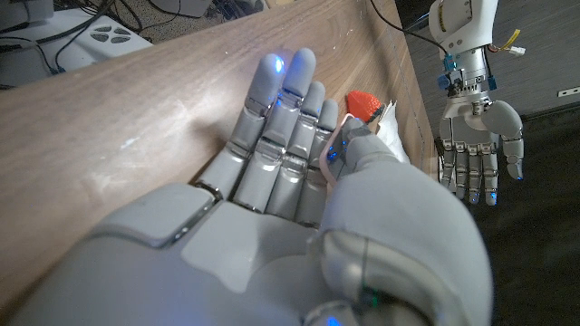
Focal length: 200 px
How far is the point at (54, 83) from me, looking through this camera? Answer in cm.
The camera is 8.6 cm from the point at (54, 83).

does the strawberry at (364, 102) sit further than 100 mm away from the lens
yes

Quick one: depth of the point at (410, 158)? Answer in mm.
Close to 510 mm.

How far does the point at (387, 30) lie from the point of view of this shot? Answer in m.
About 0.534 m.

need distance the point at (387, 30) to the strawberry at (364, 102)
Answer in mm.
It's about 403 mm.

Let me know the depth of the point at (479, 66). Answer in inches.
It's 13.7 in away.

